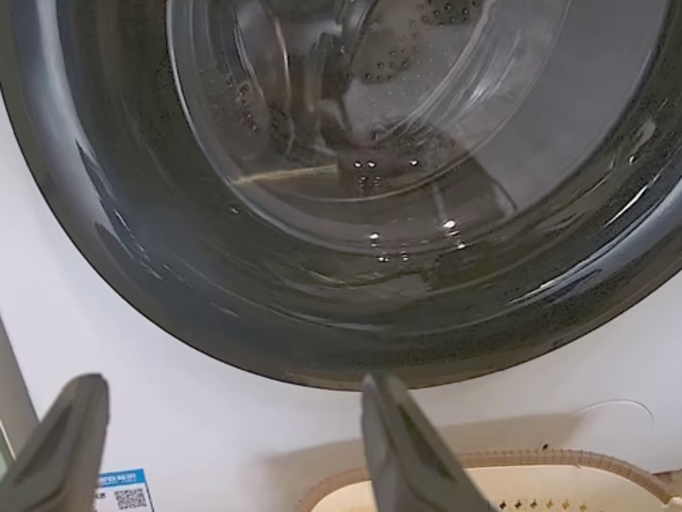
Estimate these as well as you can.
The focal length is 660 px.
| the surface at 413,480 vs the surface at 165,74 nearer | The surface at 413,480. |
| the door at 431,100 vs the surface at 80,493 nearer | The surface at 80,493. |
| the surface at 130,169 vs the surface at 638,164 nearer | The surface at 130,169. |
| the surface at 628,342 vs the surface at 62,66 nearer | The surface at 62,66. |
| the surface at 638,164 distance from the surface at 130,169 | 32.0 cm. |
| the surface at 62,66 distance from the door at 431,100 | 23.8 cm. |
